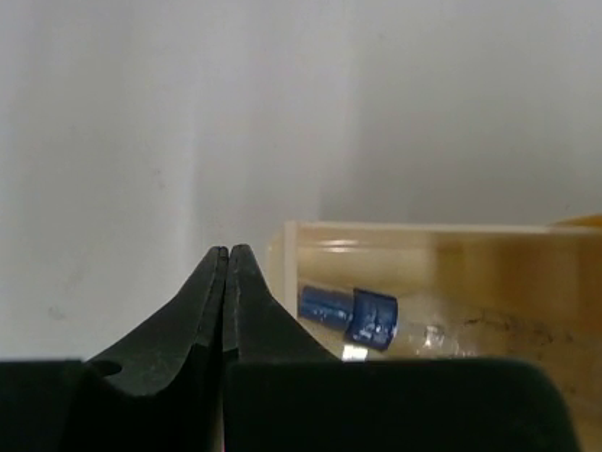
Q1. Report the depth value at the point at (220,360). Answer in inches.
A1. I'd say 3.3 in.

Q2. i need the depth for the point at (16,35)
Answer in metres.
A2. It's about 0.321 m away.

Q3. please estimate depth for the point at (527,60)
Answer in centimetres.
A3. I'd say 37.4 cm.

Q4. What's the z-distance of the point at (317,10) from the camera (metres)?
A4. I'd say 0.355 m.

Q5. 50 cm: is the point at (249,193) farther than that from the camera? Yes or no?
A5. No

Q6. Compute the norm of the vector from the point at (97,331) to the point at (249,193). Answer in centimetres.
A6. ~11.4 cm

